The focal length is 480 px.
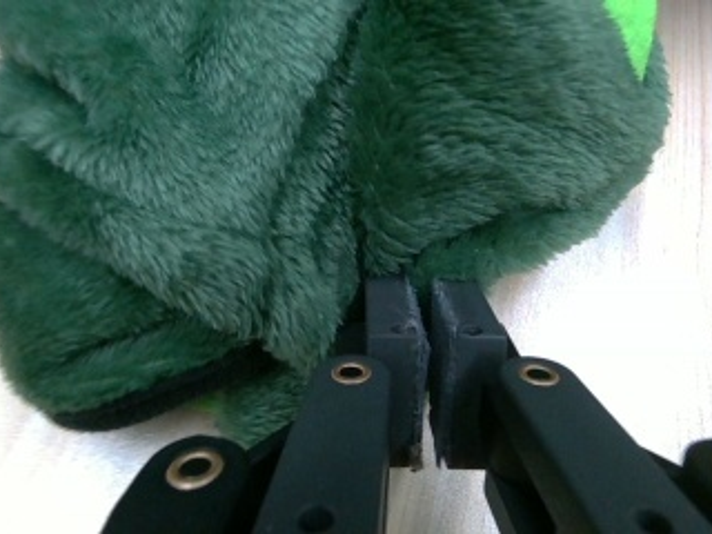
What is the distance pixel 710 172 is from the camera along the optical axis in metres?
0.137

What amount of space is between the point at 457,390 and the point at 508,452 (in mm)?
12

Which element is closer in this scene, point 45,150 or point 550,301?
point 45,150

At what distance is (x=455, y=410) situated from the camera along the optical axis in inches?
3.00

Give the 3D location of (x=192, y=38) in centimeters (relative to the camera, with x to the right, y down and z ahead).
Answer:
(-3.2, -4.4, 9.5)

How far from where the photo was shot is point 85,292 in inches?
3.18

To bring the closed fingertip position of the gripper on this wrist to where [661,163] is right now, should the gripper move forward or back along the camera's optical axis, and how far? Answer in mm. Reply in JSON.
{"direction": "forward", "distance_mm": 25}

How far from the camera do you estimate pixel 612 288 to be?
0.397 ft

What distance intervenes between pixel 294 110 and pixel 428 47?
0.083 ft

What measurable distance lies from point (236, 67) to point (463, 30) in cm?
4.4

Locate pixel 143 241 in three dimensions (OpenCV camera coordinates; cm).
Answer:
(-3.8, -0.5, 8.8)

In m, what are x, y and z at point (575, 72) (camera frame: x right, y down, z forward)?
(0.041, -0.037, 0.089)

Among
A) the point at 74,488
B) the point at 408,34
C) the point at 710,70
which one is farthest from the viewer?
the point at 710,70

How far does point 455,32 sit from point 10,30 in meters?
0.073

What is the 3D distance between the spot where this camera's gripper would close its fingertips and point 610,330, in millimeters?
50

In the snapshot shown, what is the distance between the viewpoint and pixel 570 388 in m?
0.065

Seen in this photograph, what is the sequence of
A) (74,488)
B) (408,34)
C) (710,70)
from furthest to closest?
(710,70) > (74,488) > (408,34)

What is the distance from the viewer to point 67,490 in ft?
0.328

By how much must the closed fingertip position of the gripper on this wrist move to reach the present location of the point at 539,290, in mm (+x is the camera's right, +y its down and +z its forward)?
(33, -2, 7)

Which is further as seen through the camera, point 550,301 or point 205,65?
point 550,301

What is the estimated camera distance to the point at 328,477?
53mm

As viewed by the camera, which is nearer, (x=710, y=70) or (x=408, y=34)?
(x=408, y=34)

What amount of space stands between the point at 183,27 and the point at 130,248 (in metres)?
0.044

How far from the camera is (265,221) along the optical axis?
9.6 centimetres

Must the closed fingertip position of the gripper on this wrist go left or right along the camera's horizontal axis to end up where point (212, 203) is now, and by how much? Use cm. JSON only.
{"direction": "left", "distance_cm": 4.0}

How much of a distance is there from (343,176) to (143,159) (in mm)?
37

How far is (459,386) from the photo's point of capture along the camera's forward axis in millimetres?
75
